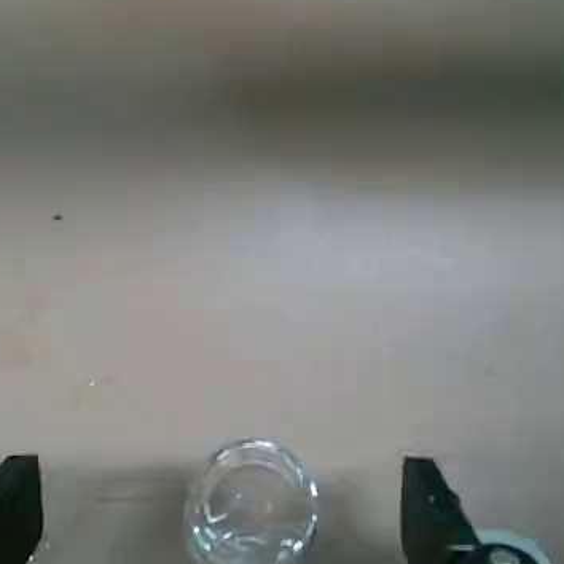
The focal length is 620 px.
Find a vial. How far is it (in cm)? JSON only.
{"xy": [252, 504], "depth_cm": 12.2}
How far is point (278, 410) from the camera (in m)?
0.199
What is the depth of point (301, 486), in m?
0.123
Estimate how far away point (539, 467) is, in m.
0.189
